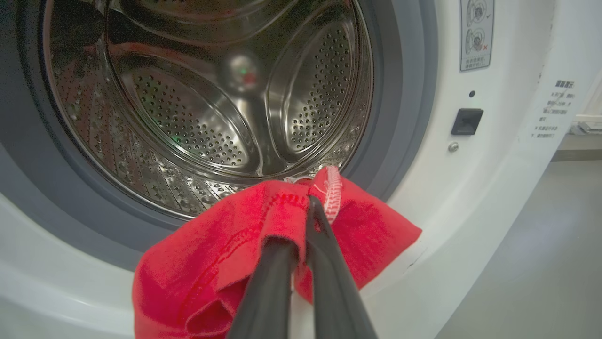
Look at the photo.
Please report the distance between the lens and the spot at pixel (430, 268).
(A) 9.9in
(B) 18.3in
A
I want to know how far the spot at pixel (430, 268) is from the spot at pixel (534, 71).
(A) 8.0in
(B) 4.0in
A
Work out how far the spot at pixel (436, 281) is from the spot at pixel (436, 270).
0.7in.
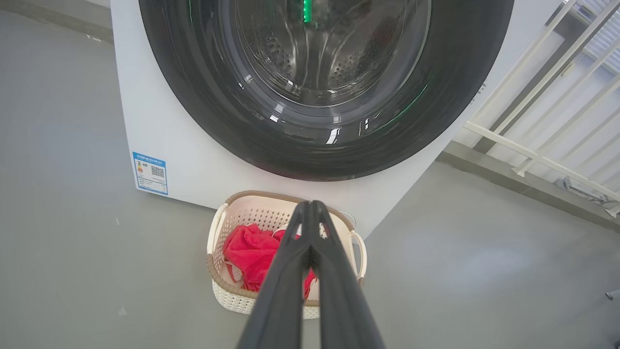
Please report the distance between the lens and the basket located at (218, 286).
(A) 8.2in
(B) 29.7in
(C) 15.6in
C
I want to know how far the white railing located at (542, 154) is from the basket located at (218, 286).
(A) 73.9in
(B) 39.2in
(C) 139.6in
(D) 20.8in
A
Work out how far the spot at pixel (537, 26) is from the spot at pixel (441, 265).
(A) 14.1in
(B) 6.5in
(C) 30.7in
C
